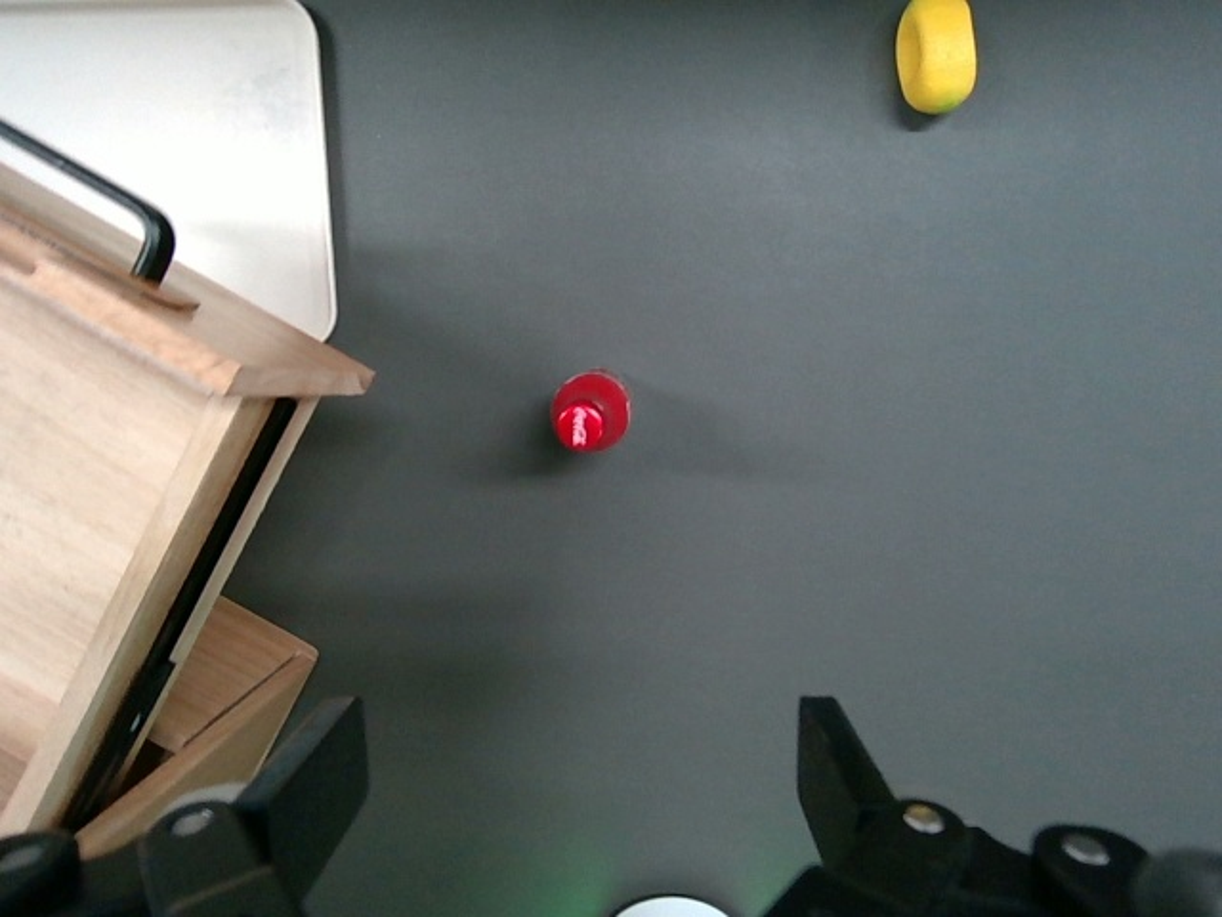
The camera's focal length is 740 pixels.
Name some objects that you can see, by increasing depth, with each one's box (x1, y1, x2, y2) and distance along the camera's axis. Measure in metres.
- wooden box with drawer: [0, 170, 372, 835], 0.323 m
- red bottle: [550, 369, 630, 453], 0.416 m
- yellow object: [895, 0, 978, 115], 0.503 m
- white tray: [0, 0, 336, 338], 0.579 m

